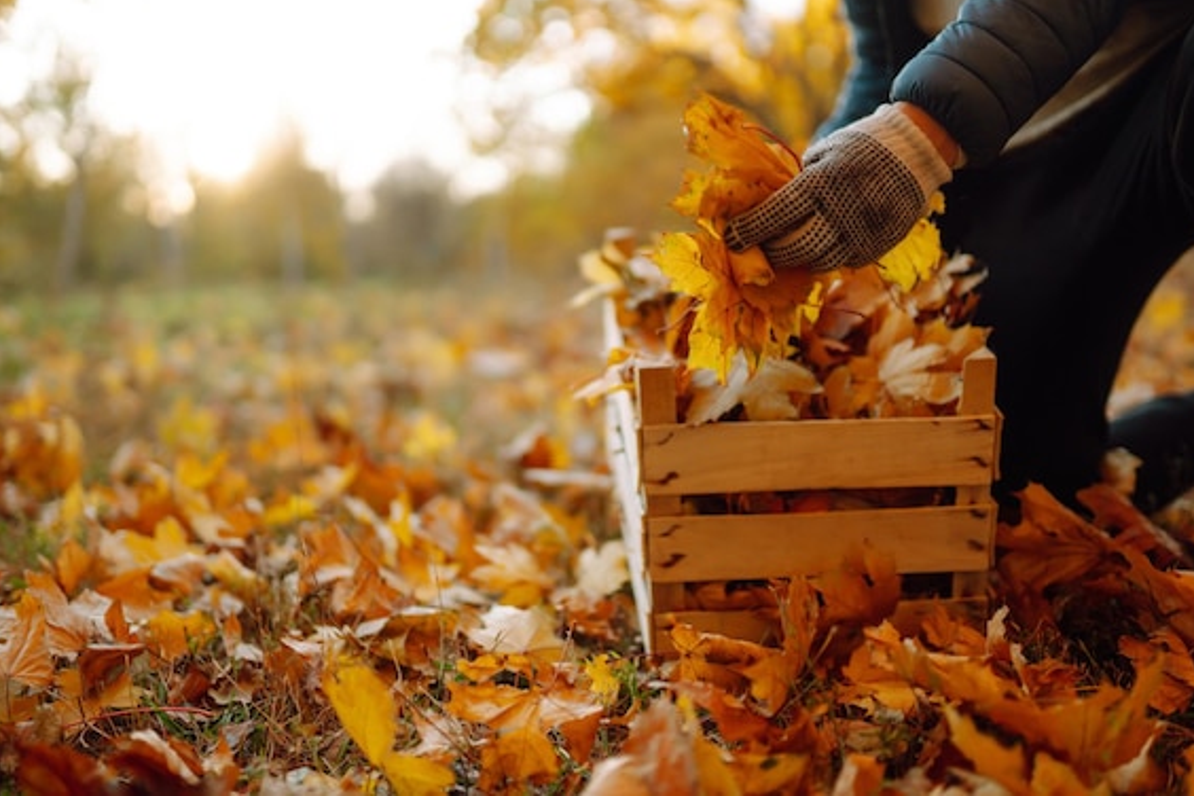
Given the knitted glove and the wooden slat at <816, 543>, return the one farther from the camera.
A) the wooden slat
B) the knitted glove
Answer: A)
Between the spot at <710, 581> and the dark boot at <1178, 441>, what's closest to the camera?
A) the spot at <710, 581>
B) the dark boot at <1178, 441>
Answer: A)
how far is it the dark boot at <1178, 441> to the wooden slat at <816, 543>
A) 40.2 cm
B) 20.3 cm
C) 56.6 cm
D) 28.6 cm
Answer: C)
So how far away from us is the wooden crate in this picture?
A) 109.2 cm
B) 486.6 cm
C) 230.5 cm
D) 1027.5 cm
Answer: A)
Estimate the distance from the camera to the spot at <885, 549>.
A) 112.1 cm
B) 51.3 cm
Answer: A)
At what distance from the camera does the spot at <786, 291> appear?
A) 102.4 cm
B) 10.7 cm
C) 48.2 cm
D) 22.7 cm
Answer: A)
